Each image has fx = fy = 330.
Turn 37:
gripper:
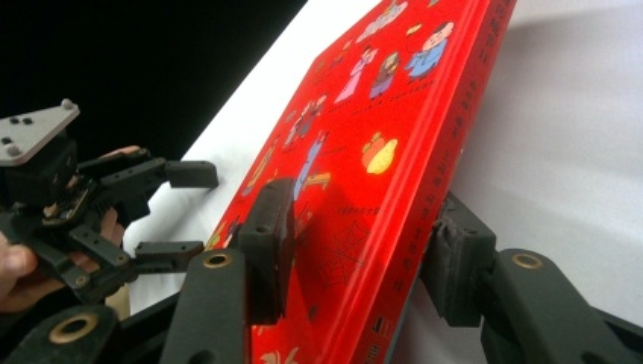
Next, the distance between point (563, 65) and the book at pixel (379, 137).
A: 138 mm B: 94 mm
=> B
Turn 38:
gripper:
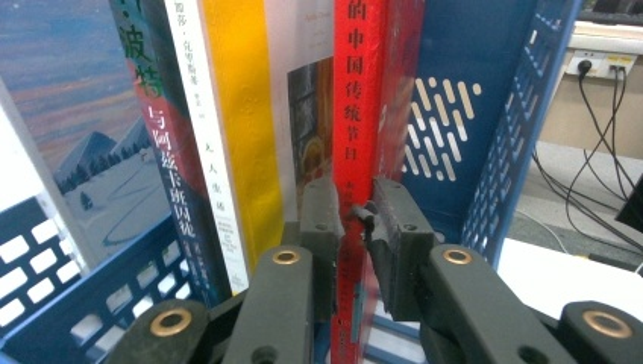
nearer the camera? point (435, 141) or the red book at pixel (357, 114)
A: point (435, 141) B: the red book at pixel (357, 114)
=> B
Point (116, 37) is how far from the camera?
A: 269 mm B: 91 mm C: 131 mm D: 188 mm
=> D
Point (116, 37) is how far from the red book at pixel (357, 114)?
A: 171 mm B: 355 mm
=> A
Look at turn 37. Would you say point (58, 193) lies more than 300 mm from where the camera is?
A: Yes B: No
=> B
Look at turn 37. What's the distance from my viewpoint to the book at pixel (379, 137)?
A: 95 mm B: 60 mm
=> A
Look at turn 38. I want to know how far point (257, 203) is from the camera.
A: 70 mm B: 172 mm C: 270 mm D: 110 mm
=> B
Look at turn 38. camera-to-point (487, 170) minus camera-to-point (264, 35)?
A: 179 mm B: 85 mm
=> B
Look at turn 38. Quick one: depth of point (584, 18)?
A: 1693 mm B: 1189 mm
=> B
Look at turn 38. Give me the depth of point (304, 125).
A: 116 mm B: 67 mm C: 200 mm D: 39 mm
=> C
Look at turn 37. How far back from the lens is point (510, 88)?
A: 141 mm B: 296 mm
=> A
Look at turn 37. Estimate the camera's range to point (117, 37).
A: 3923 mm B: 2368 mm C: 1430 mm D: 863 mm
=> D
